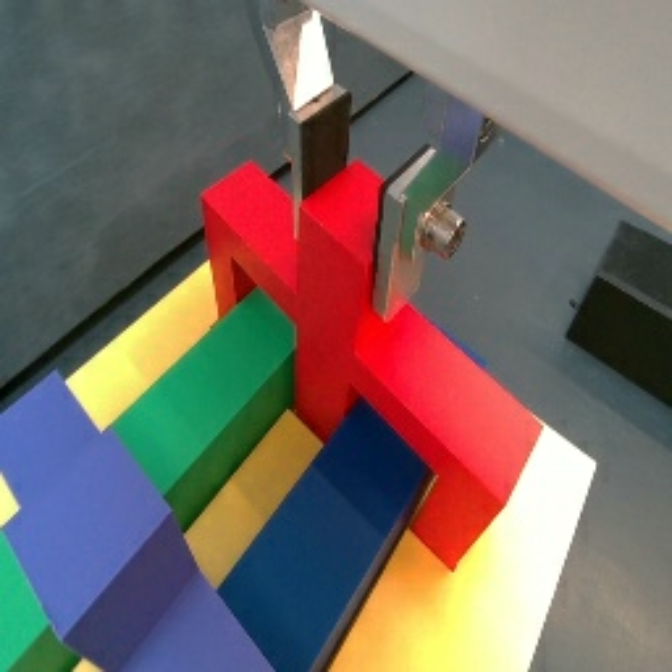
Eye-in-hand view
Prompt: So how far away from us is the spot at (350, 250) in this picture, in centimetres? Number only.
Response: 12.7

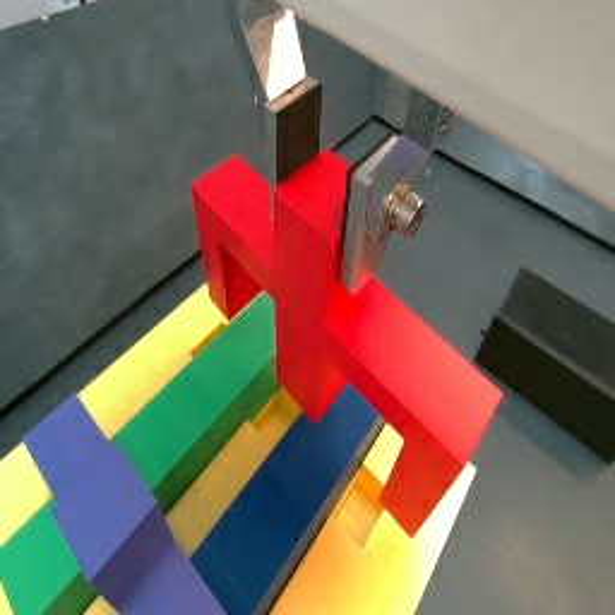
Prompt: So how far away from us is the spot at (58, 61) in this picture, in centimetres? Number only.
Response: 34.2

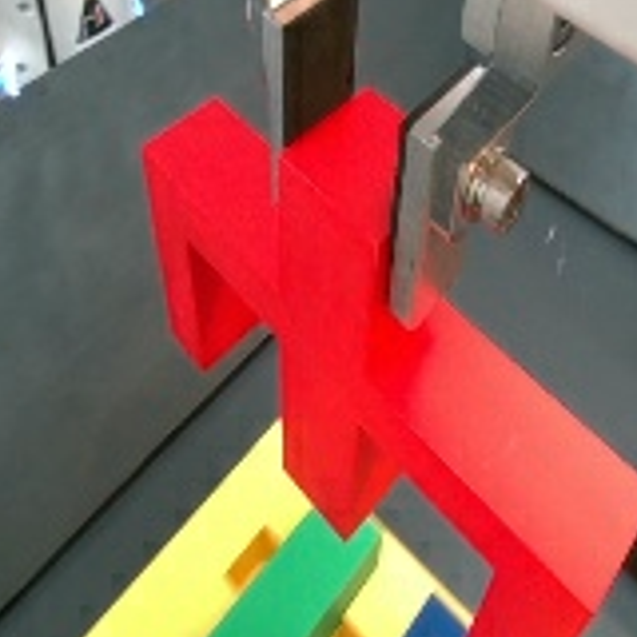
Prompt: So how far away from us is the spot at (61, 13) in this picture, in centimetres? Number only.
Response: 54.7

